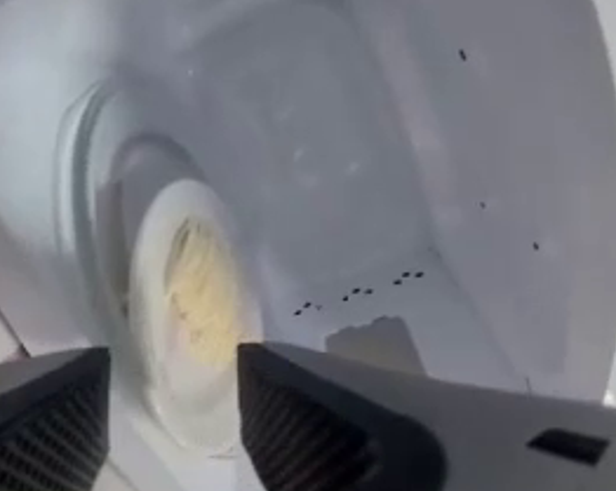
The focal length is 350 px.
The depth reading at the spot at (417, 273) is 37.6 cm.
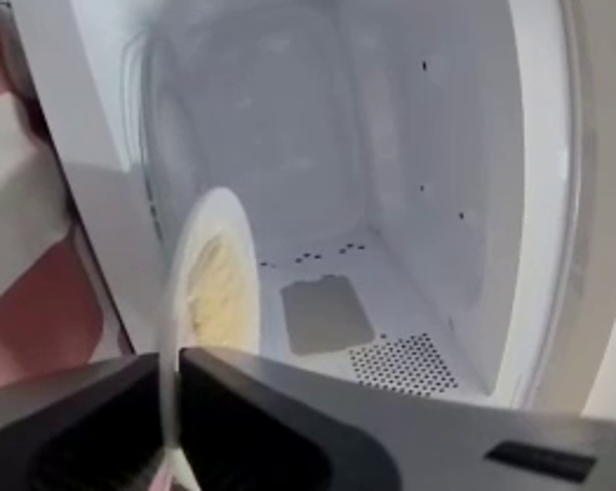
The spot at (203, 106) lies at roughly 34.7 cm from the camera.
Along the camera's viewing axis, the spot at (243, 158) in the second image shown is 38.5 cm out.
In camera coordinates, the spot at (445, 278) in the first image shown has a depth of 35.4 cm.
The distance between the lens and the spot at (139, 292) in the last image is 16.0 cm.
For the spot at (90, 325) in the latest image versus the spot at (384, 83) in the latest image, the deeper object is the spot at (384, 83) in the latest image.
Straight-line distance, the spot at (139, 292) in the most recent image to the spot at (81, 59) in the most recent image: 11.2 cm.
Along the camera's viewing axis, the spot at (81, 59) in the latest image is 10.3 cm out.
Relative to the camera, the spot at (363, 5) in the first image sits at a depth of 25.3 cm.
